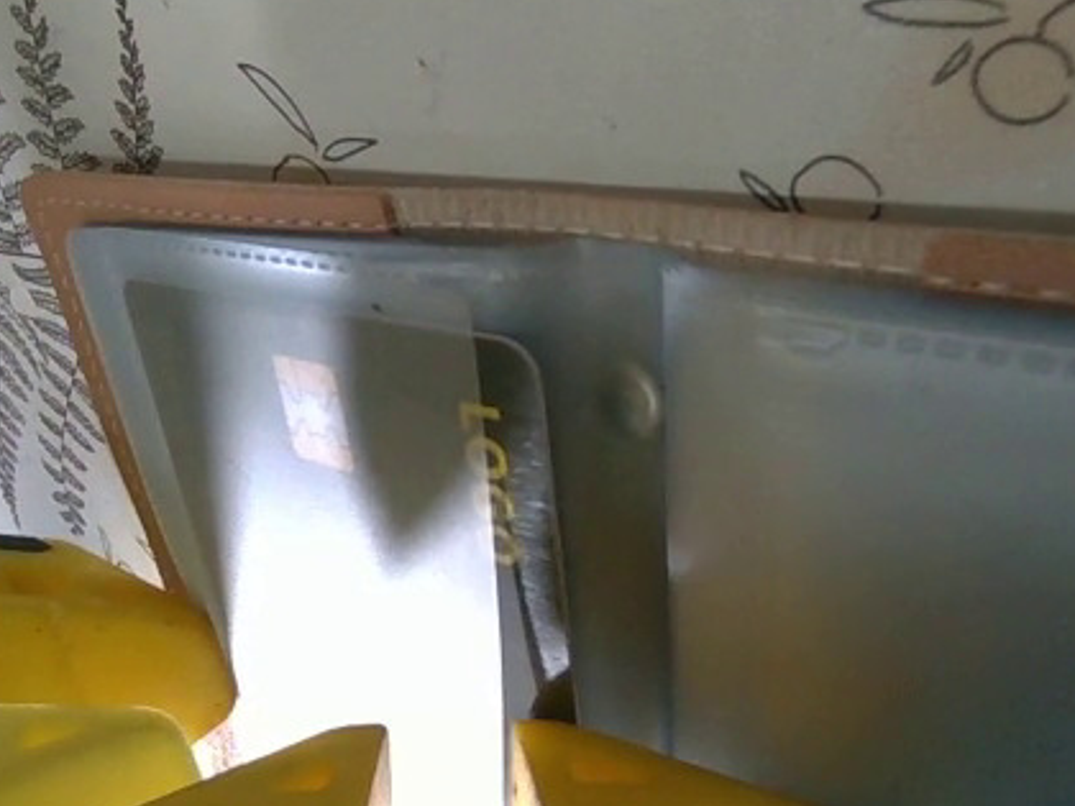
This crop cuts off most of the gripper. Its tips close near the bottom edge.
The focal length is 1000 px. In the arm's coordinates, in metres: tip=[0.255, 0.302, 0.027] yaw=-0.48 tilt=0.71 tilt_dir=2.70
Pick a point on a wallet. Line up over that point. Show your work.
Wallet: at (828, 507)
Where the gripper would land: (560, 669)
Error right in the image ≈ 0.023 m
Error up in the image ≈ 0.029 m
Image right, in the arm's axes = (cos(yaw), sin(yaw)) = (cos(-0.48), sin(-0.48)) = (0.887, -0.462)
Image up, in the arm's axes = (-sin(yaw), cos(yaw)) = (0.462, 0.887)
Move = error right × image right + error up × image up = 0.023 × (0.887, -0.462) + 0.029 × (0.462, 0.887) = (0.034, 0.015) m
Goal = tip + move = (0.255, 0.302) + (0.034, 0.015) = (0.289, 0.317) m
Length of the move = √(0.034² + 0.015²) = 0.037 m
Lined up already (within 0.02 m)? 0.037 ≥ 0.02, so no
